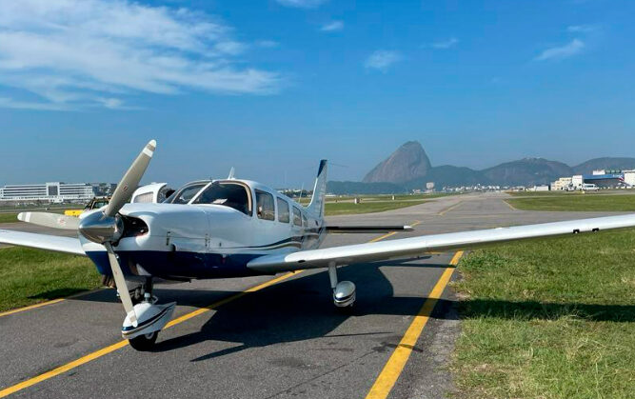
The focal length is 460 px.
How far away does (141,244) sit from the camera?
5.39 metres

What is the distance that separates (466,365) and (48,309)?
22.2 ft

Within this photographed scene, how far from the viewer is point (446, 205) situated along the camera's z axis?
185 ft

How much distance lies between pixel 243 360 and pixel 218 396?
95 centimetres

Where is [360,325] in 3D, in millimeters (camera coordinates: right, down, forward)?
(595, 1761, 6397)

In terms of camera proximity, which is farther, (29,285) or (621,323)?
(29,285)

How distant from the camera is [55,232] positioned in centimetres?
2277

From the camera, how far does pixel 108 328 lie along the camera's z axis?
6.37m

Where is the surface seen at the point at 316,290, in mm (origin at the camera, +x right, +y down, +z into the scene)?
(-23, 1797, 8967)

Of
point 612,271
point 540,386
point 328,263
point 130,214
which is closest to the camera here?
point 540,386

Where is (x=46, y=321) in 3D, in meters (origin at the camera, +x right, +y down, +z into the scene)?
(-4.07, 1.83, 6.74)

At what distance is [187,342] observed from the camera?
565 cm

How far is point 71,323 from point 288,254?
3340mm

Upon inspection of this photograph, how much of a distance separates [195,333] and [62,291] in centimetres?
468

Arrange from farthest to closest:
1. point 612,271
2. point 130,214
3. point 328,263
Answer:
point 612,271 > point 328,263 > point 130,214

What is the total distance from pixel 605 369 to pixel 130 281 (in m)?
5.28

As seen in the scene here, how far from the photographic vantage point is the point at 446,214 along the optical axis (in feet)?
114

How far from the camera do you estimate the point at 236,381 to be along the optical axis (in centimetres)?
433

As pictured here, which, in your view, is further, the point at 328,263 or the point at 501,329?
the point at 328,263

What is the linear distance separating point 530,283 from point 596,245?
22.0ft

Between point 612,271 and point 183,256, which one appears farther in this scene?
point 612,271

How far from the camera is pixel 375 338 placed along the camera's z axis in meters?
5.71

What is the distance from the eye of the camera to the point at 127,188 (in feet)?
16.6
